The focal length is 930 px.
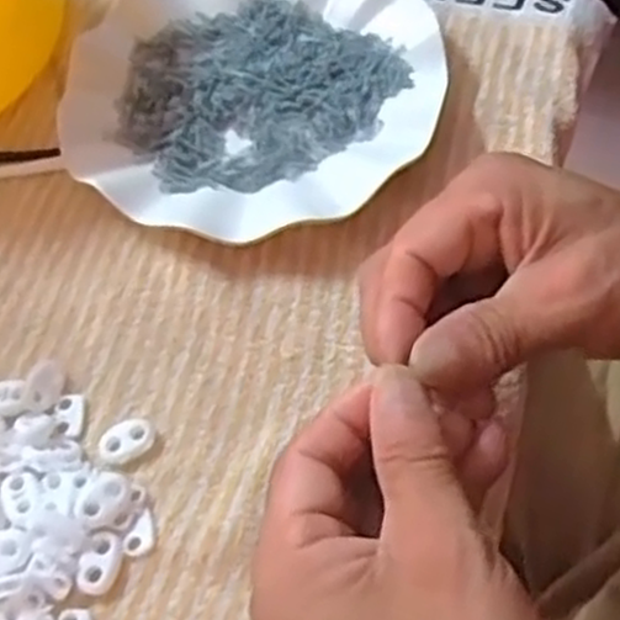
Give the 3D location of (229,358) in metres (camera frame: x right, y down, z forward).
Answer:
(-0.034, 0.020, 0.395)

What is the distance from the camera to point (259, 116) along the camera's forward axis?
0.449 m

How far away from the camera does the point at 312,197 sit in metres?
0.414

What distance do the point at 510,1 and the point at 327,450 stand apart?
30.2 cm

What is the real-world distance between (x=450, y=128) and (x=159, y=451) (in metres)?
0.195

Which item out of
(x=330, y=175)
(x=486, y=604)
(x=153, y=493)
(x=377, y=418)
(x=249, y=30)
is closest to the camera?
(x=486, y=604)

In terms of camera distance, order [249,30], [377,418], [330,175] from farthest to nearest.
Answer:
1. [249,30]
2. [330,175]
3. [377,418]

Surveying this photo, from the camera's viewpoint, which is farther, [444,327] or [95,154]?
[95,154]

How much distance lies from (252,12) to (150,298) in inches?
6.62

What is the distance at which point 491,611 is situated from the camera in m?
0.239

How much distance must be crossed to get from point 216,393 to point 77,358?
6.5cm

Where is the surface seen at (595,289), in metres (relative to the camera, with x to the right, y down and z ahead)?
(0.090, -0.007, 0.290)

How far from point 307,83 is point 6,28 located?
14.3cm

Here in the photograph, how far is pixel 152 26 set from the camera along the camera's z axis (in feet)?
1.559

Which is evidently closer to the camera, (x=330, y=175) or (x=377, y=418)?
(x=377, y=418)

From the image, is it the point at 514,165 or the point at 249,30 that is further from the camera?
the point at 249,30

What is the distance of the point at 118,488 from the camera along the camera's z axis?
0.362m

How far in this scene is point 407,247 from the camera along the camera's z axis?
306 mm

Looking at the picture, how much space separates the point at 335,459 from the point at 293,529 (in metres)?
0.030

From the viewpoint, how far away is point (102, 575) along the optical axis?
0.354m

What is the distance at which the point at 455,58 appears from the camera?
1.505 ft

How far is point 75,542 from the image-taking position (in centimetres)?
35.6

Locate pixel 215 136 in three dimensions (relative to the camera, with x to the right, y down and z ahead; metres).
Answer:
(-0.046, -0.085, 0.447)
